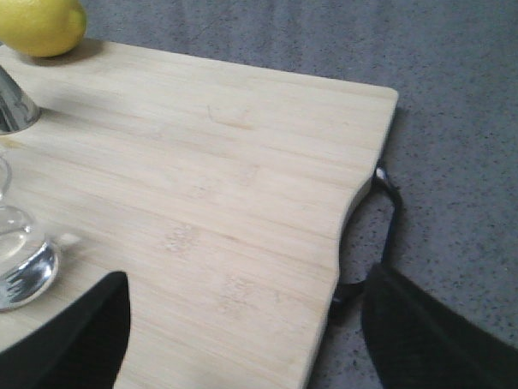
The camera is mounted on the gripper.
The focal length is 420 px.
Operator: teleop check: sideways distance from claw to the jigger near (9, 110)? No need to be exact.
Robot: That's 17 cm left.
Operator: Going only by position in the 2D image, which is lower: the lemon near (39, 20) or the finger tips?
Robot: In the 2D image, the finger tips appear lower than the lemon near (39, 20).
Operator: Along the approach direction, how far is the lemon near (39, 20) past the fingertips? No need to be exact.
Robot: About 28 cm along the axis.
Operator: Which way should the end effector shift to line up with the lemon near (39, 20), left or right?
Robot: My answer: left.
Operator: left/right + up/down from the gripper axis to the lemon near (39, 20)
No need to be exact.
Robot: Go 17 cm left and 7 cm up.
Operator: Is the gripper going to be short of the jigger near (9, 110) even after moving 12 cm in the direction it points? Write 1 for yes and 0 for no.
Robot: 1
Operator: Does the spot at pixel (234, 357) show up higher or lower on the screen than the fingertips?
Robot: The spot at pixel (234, 357) is lower in the 2D image.
